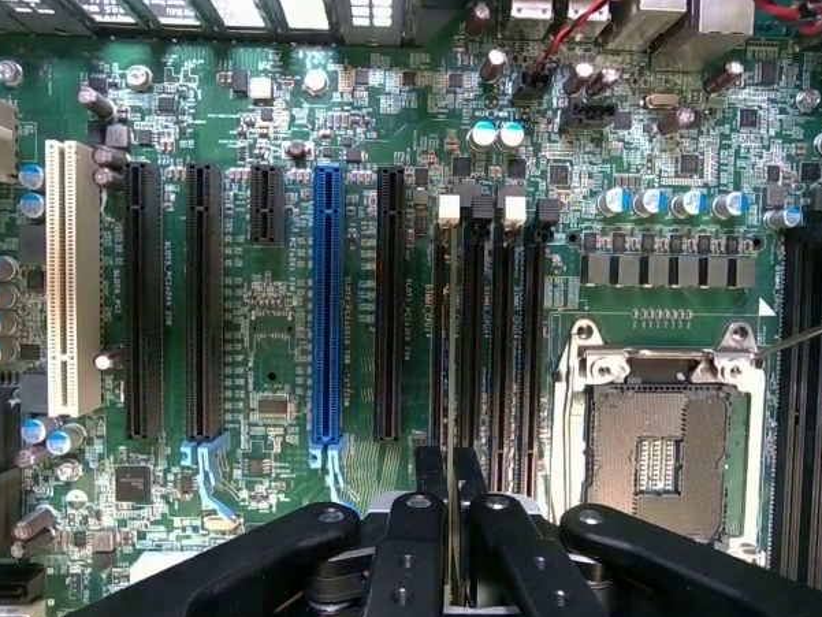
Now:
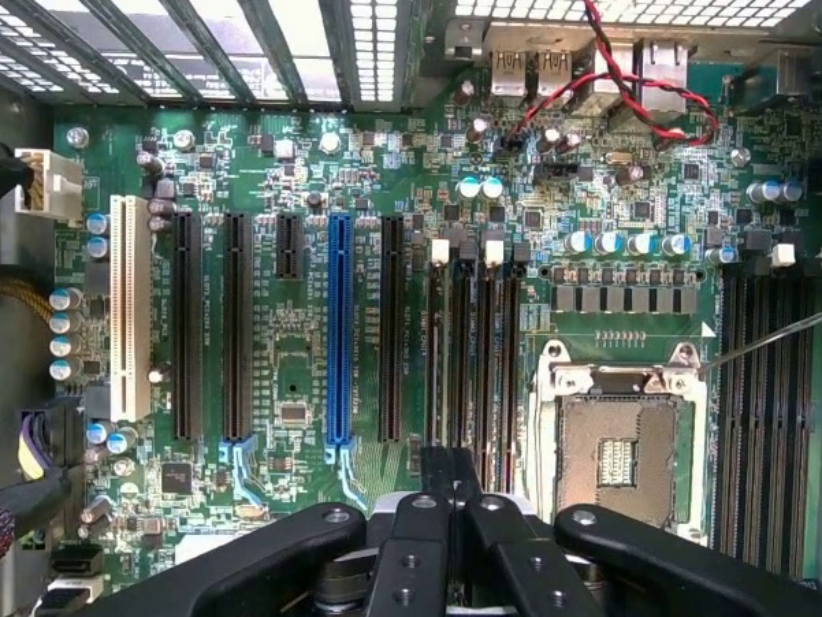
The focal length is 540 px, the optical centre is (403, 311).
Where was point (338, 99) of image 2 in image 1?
[326, 27]
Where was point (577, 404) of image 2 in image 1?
[612, 395]
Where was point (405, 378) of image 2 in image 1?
[406, 365]
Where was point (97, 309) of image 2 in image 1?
[36, 282]
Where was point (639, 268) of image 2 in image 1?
[685, 234]
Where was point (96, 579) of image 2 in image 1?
[36, 605]
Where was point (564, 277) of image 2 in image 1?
[596, 243]
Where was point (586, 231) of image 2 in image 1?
[623, 188]
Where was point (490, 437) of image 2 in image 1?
[507, 435]
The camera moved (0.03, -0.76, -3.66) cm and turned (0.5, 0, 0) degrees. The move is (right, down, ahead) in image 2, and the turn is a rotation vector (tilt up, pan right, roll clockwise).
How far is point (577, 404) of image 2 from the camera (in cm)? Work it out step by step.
In image 1: (612, 395)
Lens distortion: small
With the camera's turn undone = (612, 395) rotated by (-0.5, 0, 0) degrees = (612, 400)
Parallax in x = 612 - 577 = 35 px
Pixels from centre = 612 - 403 = 209 px
Depth = (focal length × move right - pixels from centre × move ahead) / parallax = (540 × 0.03 - 209 × (-3.66)) / 35 = (16.2 - (-764.94)) / 35 = 781.14 / 35 = 22.3 cm
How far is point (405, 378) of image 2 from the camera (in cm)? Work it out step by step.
In image 1: (406, 365)
Lens distortion: small
With the camera's turn undone = (406, 365) rotated by (-0.5, 0, 0) degrees = (406, 370)
Parallax in y = 370 - 378 = -8 px, too small to triangulate
Depth ≈ 22.1 cm
